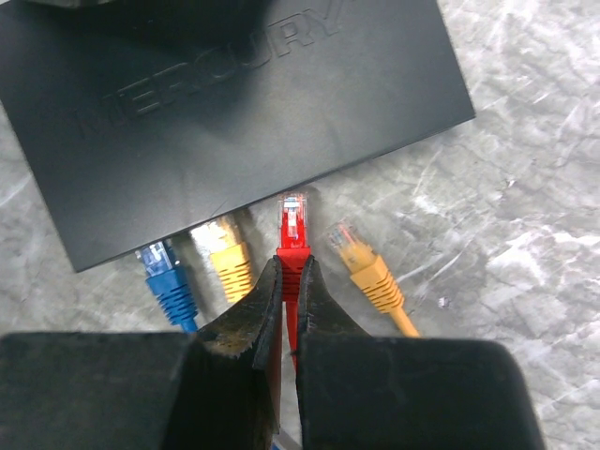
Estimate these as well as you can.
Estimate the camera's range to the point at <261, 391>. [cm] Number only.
6.1
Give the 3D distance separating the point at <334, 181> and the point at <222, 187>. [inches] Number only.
1.9
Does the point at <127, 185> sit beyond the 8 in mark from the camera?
no
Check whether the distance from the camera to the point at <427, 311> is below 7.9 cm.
no
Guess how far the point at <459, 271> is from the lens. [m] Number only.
0.158
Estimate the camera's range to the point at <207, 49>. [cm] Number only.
12.8
